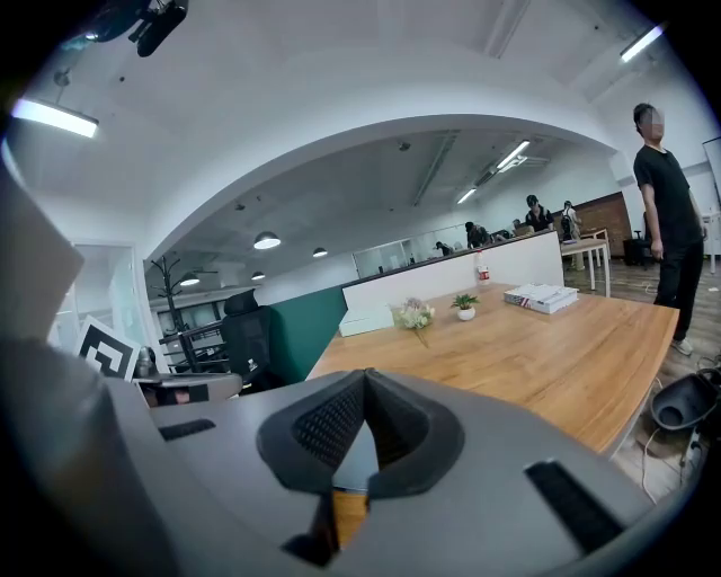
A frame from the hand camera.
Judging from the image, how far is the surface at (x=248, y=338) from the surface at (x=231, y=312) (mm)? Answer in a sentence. The segment joining the surface at (x=248, y=338) and the surface at (x=231, y=312) has a length of 255 millimetres.
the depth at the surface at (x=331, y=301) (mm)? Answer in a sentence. Measured from the camera, the surface at (x=331, y=301) is 1128 millimetres away.
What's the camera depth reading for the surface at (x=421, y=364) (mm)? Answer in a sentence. The surface at (x=421, y=364) sits 385 millimetres from the camera.
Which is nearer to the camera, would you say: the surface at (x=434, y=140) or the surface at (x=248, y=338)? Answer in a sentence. When the surface at (x=434, y=140) and the surface at (x=248, y=338) are compared by distance to the camera, the closer is the surface at (x=248, y=338).
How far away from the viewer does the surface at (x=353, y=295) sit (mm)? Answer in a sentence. The surface at (x=353, y=295) has a depth from the camera of 1051 millimetres.
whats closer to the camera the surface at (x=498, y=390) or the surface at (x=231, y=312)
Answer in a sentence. In the depth comparison of the surface at (x=498, y=390) and the surface at (x=231, y=312), the closer one is the surface at (x=498, y=390).
